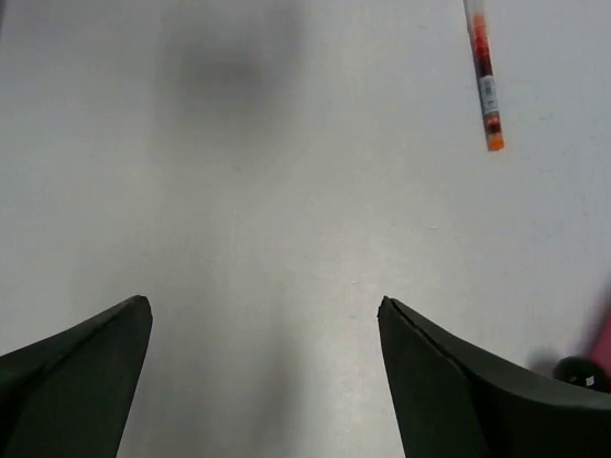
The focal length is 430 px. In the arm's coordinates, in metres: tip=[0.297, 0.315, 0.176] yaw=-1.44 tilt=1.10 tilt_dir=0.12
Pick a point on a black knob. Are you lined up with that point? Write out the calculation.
Black knob: at (579, 371)
Where the gripper would land if it went straight down: (267, 330)
Error right in the picture ≈ 0.194 m
Error up in the picture ≈ -0.027 m
Picture right, in the arm's axes = (cos(yaw), sin(yaw)) = (cos(-1.44), sin(-1.44)) = (0.130, -0.991)
Picture up, in the arm's axes = (-sin(yaw), cos(yaw)) = (0.991, 0.130)
Move = error right × picture right + error up × picture up = 0.194 × (0.130, -0.991) + (-0.027) × (0.991, 0.130) = (-0.002, -0.196) m
Goal = tip + move = (0.297, 0.315) + (-0.002, -0.196) = (0.295, 0.119) m
Length of the move = √((-0.002)² + (-0.196)²) = 0.196 m
Lined up (within 0.02 m)? 0.196 ≥ 0.02, so no
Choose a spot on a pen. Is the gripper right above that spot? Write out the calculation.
Pen: at (493, 145)
Where the gripper would land if it went straight down: (267, 330)
Error right in the picture ≈ 0.171 m
Error up in the picture ≈ 0.139 m
Picture right, in the arm's axes = (cos(yaw), sin(yaw)) = (cos(-1.44), sin(-1.44)) = (0.130, -0.991)
Picture up, in the arm's axes = (-sin(yaw), cos(yaw)) = (0.991, 0.130)
Move = error right × picture right + error up × picture up = 0.171 × (0.130, -0.991) + 0.139 × (0.991, 0.130) = (0.160, -0.151) m
Goal = tip + move = (0.297, 0.315) + (0.160, -0.151) = (0.457, 0.164) m
Length of the move = √(0.160² + (-0.151)²) = 0.220 m
Lined up (within 0.02 m)? 0.220 ≥ 0.02, so no
